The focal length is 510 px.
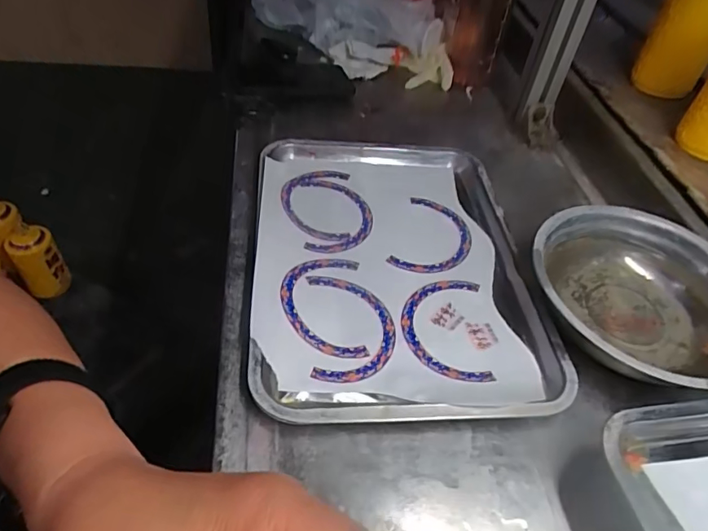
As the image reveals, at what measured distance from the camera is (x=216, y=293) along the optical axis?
1107mm

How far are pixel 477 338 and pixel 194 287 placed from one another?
2.737 ft

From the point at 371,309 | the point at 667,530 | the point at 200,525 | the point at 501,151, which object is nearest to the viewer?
the point at 200,525

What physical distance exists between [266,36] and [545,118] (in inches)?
16.69

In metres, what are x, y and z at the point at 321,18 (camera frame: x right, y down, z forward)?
(-0.047, -0.358, 0.730)

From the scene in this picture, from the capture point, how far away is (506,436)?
1.259ft

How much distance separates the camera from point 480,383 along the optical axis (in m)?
0.406

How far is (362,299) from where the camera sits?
1.503 ft

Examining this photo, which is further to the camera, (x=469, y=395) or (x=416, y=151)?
(x=416, y=151)

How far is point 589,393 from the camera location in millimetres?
422

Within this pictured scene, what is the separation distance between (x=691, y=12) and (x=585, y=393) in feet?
1.791

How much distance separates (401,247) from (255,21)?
0.514 metres

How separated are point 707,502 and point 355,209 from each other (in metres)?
0.371

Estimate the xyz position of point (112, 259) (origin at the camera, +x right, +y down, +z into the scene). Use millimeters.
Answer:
(-644, -16, 1341)

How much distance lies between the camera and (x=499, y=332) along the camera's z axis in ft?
1.466

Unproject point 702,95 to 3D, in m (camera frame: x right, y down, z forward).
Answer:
(0.420, -0.205, 0.611)

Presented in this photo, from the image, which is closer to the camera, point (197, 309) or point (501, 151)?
point (501, 151)

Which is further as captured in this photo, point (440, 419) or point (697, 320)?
point (697, 320)

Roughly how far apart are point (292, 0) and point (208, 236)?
1.406 m

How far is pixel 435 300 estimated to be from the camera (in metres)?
0.465

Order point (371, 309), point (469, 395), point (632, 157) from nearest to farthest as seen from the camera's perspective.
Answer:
point (469, 395) < point (371, 309) < point (632, 157)

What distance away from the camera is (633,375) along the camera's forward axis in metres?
0.407

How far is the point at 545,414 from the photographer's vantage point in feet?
1.244
